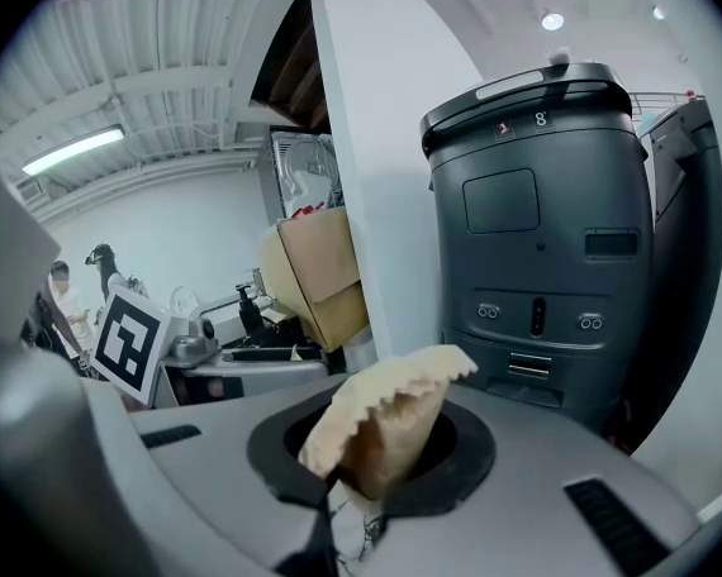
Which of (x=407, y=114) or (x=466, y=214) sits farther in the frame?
(x=407, y=114)

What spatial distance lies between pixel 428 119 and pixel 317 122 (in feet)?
6.484

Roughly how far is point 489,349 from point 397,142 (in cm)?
72.6

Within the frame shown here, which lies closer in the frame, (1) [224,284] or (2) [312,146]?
(2) [312,146]

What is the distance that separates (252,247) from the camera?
267.7 cm

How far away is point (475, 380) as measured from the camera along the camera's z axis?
48.2 cm

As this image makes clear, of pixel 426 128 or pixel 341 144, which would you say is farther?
pixel 341 144

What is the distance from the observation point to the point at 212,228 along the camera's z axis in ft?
7.614

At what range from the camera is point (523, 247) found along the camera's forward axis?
303 mm

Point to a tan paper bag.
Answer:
[393, 413]

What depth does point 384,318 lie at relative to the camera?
24.22 inches

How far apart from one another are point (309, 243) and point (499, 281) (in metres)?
0.509

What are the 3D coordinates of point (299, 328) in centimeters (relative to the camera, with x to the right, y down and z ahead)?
(-21.4, 14.0, 65.3)

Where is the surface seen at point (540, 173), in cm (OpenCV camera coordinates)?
(33.1, -21.1, 23.2)

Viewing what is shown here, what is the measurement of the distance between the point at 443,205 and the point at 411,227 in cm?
21.0

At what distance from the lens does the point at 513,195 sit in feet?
0.933

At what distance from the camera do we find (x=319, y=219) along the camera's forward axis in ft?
1.839

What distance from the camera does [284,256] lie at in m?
0.558
